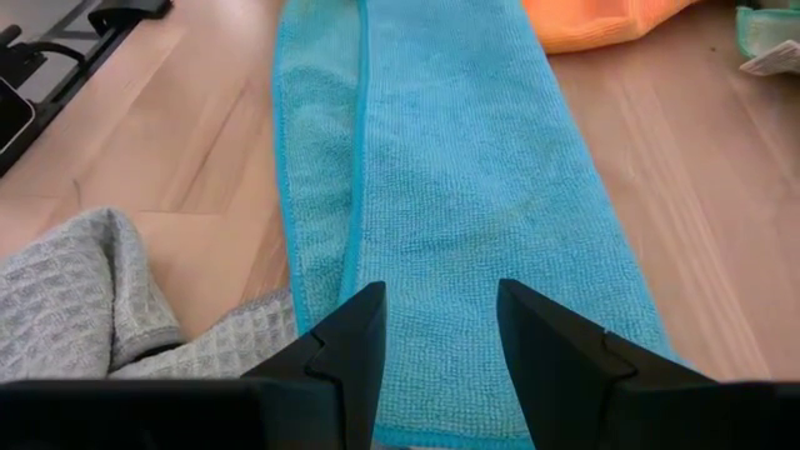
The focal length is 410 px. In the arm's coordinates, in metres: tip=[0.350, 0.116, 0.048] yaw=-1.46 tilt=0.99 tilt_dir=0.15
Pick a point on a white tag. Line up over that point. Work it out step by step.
White tag: pixel (779, 61)
Spot straight below the gripper: (439, 363)
Offset right in the picture ≈ 0.200 m
Offset up in the picture ≈ 0.160 m
Picture right, in the arm's axes = (cos(yaw), sin(yaw)) = (cos(-1.46), sin(-1.46)) = (0.111, -0.994)
Picture up, in the arm's axes = (-sin(yaw), cos(yaw)) = (0.994, 0.111)
Move = offset right * picture right + offset up * picture up = 0.200 * (0.111, -0.994) + 0.160 * (0.994, 0.111) = (0.181, -0.181) m
New position = tip + move = (0.350, 0.116) + (0.181, -0.181) = (0.531, -0.065) m
Length of the move = sqrt(0.181^2 + (-0.181)^2) = 0.256 m
Already lined up (within 0.02 m)? 0.256 >= 0.02, so no
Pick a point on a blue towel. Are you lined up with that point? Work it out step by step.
Blue towel: pixel (445, 199)
Spot straight below the gripper: (439, 363)
Offset right in the picture ≈ 0.008 m
Offset up in the picture ≈ 0.080 m
Picture right, in the arm's axes = (cos(yaw), sin(yaw)) = (cos(-1.46), sin(-1.46)) = (0.111, -0.994)
Picture up, in the arm's axes = (-sin(yaw), cos(yaw)) = (0.994, 0.111)
Move = offset right * picture right + offset up * picture up = 0.008 * (0.111, -0.994) + 0.080 * (0.994, 0.111) = (0.080, 0.001) m
New position = tip + move = (0.350, 0.116) + (0.080, 0.001) = (0.430, 0.117) m
Length of the move = sqrt(0.080^2 + 0.001^2) = 0.080 m
Lined up (within 0.02 m)? 0.080 >= 0.02, so no
